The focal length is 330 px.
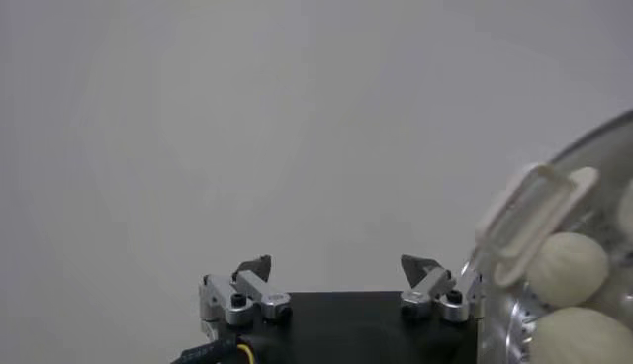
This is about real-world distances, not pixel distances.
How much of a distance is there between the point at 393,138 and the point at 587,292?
355 mm

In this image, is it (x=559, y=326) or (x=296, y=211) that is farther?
(x=296, y=211)

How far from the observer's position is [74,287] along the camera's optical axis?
0.61 m

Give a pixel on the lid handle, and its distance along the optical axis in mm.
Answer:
(529,217), 370 mm

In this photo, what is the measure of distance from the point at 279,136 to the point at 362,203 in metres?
0.19

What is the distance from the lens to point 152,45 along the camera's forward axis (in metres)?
0.63

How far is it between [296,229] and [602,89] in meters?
0.59

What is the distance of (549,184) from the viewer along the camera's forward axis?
0.36 meters

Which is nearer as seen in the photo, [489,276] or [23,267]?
[489,276]

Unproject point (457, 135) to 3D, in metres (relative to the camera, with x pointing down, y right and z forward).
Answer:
(-0.088, 0.243, 0.571)

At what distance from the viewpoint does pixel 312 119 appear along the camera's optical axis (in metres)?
0.59

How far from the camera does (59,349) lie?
607mm

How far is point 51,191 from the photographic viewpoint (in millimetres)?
623

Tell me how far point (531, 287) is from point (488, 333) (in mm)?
70

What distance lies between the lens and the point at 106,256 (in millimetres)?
610

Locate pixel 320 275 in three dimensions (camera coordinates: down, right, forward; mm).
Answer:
(161, 2, 578)

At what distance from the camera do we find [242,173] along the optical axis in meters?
0.60

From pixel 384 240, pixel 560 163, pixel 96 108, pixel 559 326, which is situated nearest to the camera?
pixel 559 326
